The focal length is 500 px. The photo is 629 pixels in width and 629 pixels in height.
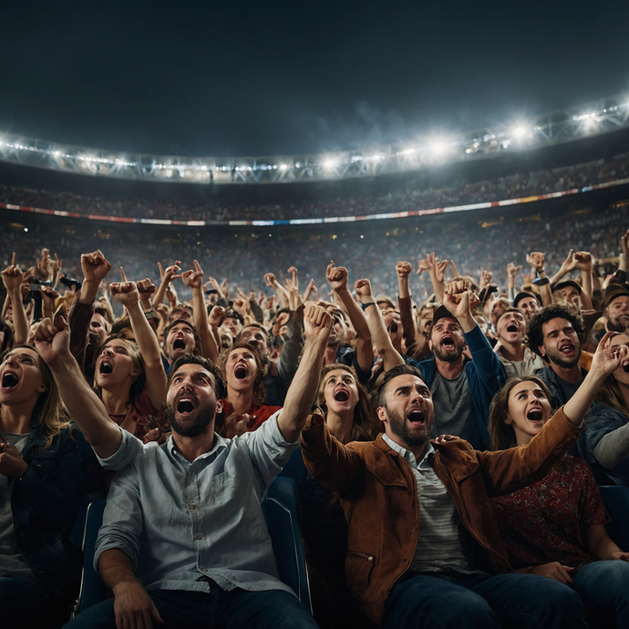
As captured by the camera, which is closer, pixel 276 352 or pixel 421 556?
pixel 421 556

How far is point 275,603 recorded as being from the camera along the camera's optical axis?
6.73 feet

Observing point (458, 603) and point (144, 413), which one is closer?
point (458, 603)

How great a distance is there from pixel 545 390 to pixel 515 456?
637mm

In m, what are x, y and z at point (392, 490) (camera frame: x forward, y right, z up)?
(2.51, 0.40, -0.89)

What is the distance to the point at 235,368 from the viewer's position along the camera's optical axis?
11.8 ft

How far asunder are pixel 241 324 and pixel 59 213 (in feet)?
62.7

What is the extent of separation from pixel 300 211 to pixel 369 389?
72.3ft

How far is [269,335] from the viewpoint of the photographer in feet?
20.3

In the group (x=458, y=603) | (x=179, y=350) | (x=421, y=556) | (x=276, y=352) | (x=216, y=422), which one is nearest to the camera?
(x=458, y=603)

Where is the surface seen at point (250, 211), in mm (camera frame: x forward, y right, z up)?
(25422, -3297, 5261)

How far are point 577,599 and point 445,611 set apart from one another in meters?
0.58

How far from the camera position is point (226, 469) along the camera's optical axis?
7.81 feet

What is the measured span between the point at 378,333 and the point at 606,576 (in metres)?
2.22

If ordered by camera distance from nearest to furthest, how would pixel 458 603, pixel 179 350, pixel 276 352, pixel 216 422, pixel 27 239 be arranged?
pixel 458 603 < pixel 216 422 < pixel 179 350 < pixel 276 352 < pixel 27 239

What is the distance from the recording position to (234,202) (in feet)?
83.8

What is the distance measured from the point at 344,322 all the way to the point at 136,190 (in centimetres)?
2229

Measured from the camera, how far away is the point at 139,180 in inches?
926

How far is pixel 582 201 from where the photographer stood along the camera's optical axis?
68.5 ft

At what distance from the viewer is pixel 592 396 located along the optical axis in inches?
96.7

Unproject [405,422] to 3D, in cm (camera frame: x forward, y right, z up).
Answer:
(270, 49, -59)

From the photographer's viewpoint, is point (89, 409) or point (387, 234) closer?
point (89, 409)

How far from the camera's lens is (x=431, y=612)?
2.07 m
